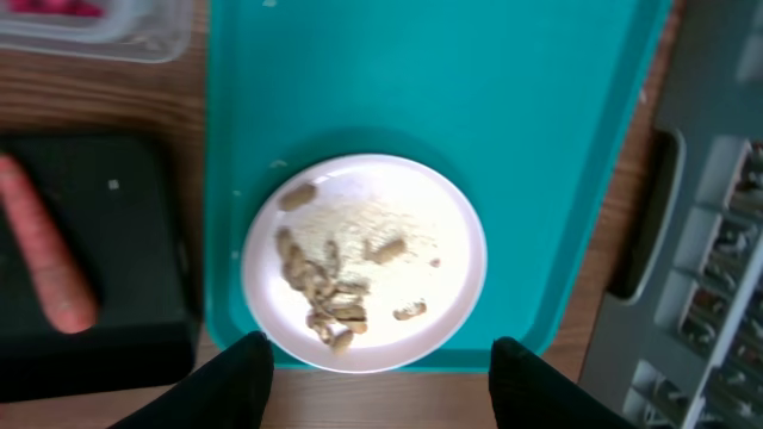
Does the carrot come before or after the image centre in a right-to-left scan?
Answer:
After.
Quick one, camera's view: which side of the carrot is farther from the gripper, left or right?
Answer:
Left.
